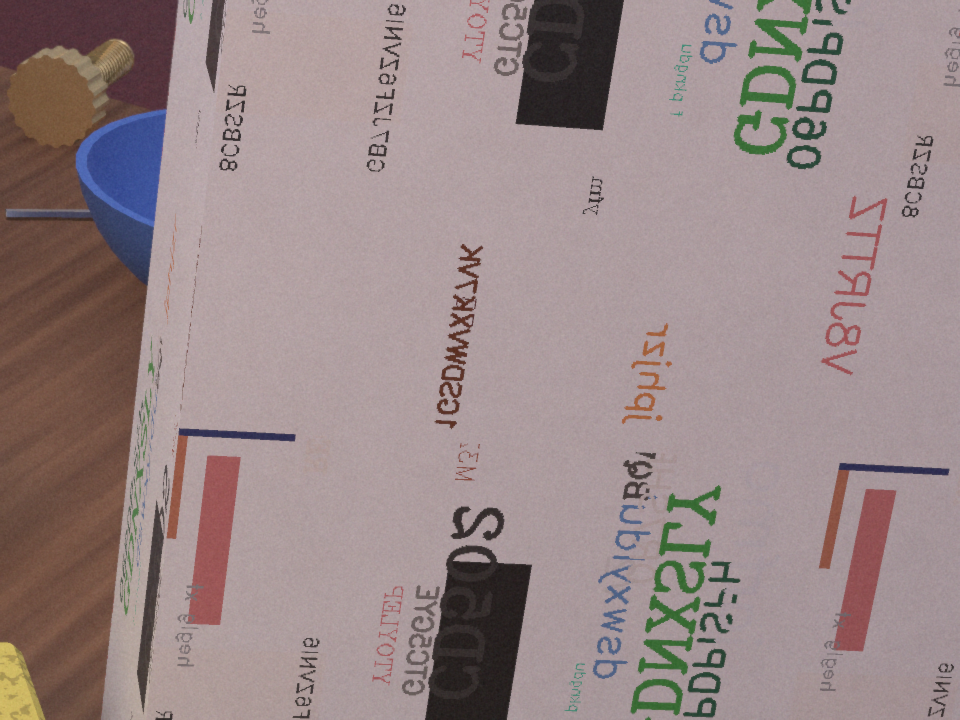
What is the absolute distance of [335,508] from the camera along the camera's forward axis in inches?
24.82

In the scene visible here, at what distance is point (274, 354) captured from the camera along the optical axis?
0.615 m

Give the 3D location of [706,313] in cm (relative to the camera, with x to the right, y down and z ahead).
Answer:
(4.1, -0.8, 62.6)

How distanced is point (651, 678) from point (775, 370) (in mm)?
67

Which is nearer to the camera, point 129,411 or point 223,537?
point 223,537

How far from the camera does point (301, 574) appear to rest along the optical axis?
63.5 centimetres

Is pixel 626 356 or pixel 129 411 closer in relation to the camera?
pixel 626 356

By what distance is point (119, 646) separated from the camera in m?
0.693

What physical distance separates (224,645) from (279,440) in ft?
0.140

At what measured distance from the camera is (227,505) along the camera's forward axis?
62.6 centimetres

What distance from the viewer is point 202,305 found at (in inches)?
23.97

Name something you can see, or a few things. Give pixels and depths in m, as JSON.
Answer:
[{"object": "bolt", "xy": [66, 91], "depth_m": 1.028}]

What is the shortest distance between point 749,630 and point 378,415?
0.285 ft

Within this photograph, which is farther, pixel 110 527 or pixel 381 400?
pixel 110 527

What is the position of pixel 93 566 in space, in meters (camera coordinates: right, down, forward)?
(-0.089, 0.048, 0.800)

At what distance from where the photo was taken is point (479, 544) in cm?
63.8

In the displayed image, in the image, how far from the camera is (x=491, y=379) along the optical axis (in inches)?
24.59

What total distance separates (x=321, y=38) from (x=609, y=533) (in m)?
0.113
